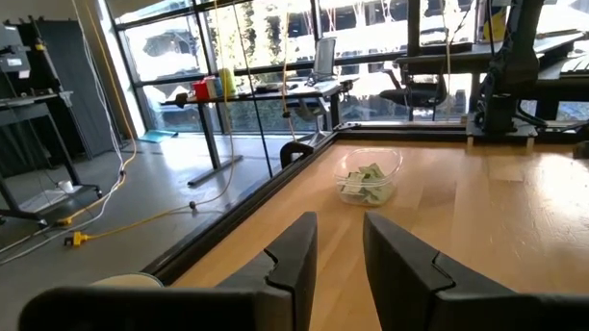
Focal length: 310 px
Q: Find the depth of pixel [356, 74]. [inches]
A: I'd say 118.6 inches.
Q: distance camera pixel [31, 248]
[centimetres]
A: I'd say 202.4 centimetres.
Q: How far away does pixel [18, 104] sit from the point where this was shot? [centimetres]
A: Close to 249.7 centimetres.
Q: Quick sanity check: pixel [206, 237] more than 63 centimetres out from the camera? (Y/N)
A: N
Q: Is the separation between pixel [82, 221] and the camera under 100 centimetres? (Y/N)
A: N
